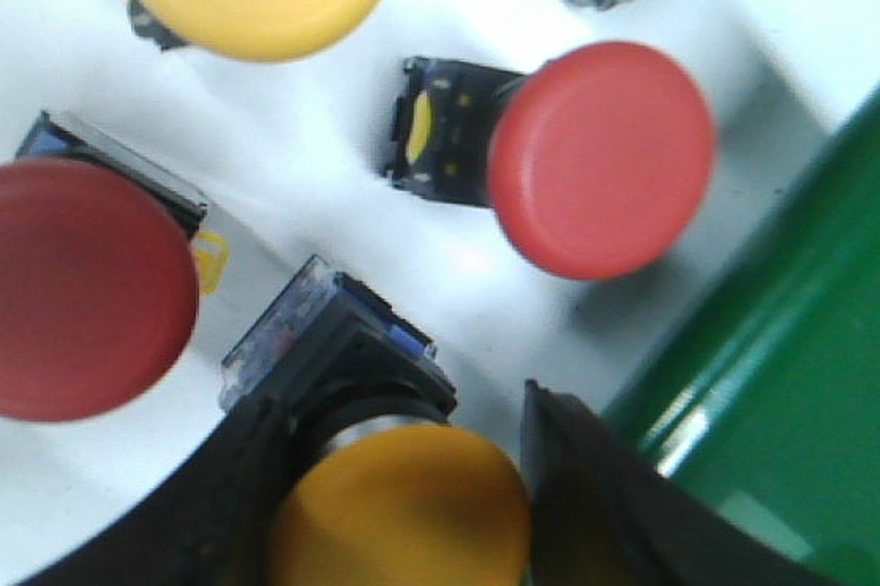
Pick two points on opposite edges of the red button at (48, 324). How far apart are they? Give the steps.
Actual span ≈ 3.7 cm
Edges: (48, 158), (48, 419)
Span in pixels = 419 - 158 = 261 px
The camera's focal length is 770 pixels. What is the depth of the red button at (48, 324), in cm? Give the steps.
Depth = focal length × actual span / span in pixels = 770 × 3.7 / 261 = 10.9 cm
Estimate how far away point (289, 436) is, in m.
0.125
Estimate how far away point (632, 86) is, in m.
0.120
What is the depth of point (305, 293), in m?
0.169
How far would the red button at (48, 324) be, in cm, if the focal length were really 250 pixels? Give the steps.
Depth = focal length × actual span / span in pixels = 250 × 3.7 / 261 = 3.5 cm
